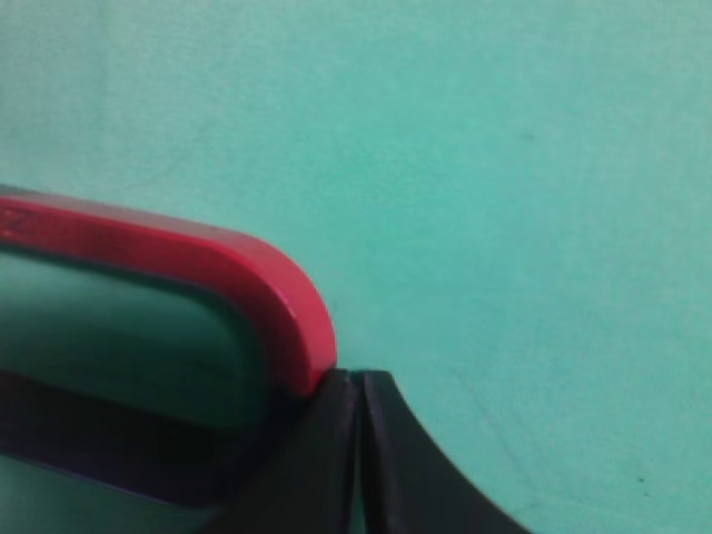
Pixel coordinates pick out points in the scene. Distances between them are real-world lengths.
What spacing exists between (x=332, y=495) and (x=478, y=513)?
1.8 cm

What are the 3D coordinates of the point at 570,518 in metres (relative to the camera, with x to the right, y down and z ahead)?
(0.045, 0.058, 0.118)

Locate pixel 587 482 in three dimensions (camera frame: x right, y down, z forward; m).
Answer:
(0.049, 0.050, 0.117)

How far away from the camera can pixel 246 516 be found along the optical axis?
0.065 meters

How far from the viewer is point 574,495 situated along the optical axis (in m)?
0.118

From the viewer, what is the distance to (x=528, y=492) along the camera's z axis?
0.392 ft

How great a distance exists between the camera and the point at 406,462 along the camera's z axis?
79 millimetres

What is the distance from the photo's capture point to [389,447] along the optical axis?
83 millimetres

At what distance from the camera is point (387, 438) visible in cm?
8.5

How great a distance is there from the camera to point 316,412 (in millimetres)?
93

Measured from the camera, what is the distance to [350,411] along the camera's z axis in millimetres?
95

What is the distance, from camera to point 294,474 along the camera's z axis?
0.075 meters

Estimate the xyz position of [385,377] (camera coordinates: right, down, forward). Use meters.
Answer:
(0.005, 0.026, 0.110)
